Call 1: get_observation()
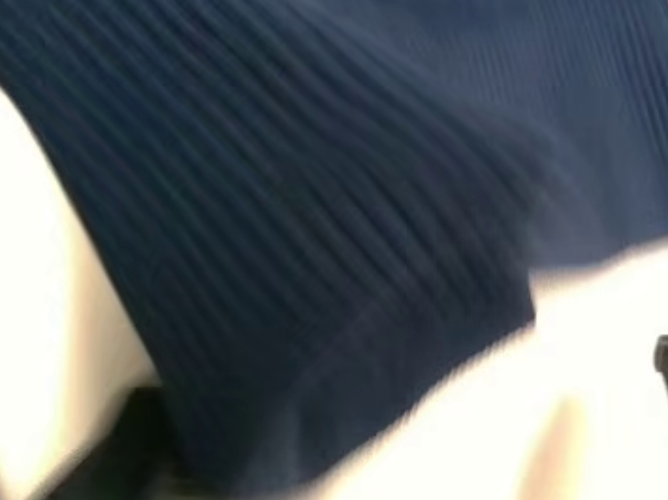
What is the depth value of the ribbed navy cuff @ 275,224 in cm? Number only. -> 6.4
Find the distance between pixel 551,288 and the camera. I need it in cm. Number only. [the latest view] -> 11.6
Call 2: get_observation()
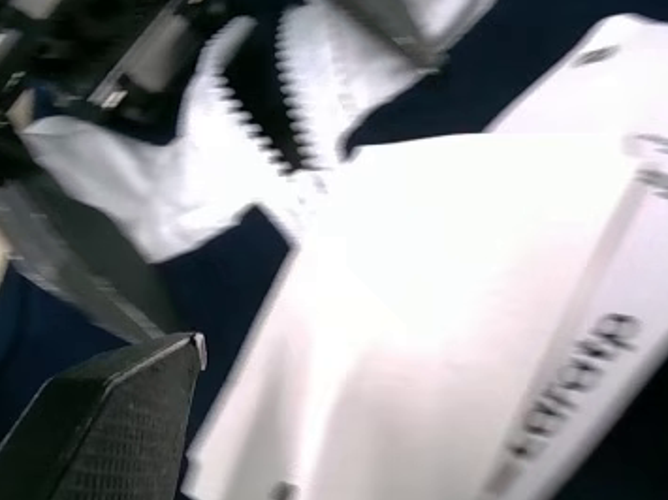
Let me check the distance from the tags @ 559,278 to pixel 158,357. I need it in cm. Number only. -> 5.2
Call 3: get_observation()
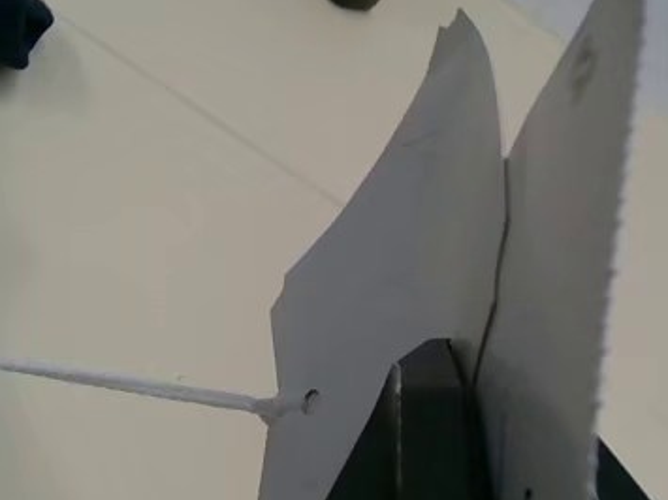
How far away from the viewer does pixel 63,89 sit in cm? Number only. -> 34.6
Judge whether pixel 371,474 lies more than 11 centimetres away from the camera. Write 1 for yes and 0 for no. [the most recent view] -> 0
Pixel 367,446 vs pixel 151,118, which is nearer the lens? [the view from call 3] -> pixel 367,446
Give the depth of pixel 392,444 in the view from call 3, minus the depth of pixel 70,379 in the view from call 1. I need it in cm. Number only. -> -4.2
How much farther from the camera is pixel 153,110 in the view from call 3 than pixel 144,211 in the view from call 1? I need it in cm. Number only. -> 29.7
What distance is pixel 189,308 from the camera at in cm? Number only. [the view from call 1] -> 6.8
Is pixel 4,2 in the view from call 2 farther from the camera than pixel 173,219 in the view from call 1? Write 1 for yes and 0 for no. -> 1
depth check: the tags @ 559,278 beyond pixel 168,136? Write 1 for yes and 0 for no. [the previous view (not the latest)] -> 0
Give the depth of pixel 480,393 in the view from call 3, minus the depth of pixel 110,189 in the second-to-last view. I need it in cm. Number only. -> -10.8
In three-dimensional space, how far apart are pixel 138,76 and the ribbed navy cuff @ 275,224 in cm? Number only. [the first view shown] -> 1.9
